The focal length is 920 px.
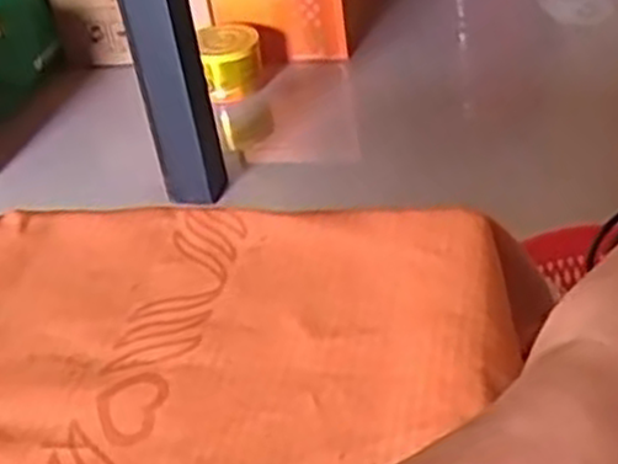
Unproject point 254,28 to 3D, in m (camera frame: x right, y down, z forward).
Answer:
(-0.106, -0.394, 1.773)

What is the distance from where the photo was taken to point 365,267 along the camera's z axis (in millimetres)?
437

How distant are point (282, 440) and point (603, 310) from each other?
6.17 inches

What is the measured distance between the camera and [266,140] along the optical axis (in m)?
1.758

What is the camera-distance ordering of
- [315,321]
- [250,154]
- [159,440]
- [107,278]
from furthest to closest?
[250,154] > [107,278] > [315,321] > [159,440]

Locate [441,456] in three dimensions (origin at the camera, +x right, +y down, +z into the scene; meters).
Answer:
(0.029, 0.048, 0.203)

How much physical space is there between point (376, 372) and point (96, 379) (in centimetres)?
11.9

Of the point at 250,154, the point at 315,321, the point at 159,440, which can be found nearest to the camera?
the point at 159,440

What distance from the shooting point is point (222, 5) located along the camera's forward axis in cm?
176.8

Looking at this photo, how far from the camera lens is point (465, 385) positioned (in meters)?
0.366

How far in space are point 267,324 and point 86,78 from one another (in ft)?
5.166

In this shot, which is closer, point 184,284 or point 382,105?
point 184,284

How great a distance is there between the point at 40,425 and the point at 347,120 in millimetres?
1475

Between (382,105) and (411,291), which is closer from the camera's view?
(411,291)

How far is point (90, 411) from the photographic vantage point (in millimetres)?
386

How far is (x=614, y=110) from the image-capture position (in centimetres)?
203.4

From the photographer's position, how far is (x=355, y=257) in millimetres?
445

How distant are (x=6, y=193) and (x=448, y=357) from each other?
136.9 cm

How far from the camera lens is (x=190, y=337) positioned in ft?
1.356

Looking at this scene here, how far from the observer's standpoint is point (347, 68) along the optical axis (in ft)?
5.980

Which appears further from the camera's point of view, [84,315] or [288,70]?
[288,70]

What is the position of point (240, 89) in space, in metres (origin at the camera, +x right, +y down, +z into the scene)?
(-0.129, -0.270, 1.738)

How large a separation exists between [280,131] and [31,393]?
1.384m
